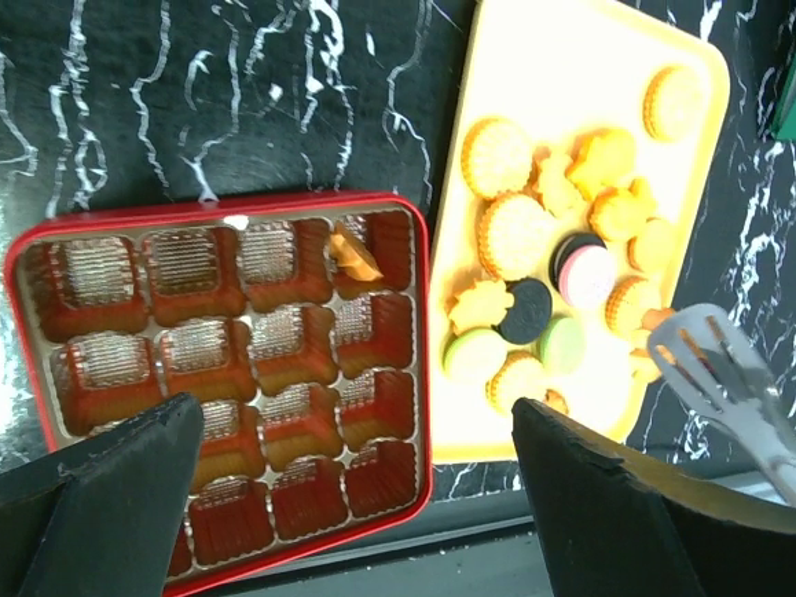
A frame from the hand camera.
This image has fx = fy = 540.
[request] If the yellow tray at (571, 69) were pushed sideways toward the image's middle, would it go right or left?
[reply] left
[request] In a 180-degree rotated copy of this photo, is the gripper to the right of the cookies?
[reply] yes
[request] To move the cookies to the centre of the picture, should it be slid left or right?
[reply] left
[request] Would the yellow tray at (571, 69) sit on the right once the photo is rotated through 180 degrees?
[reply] no
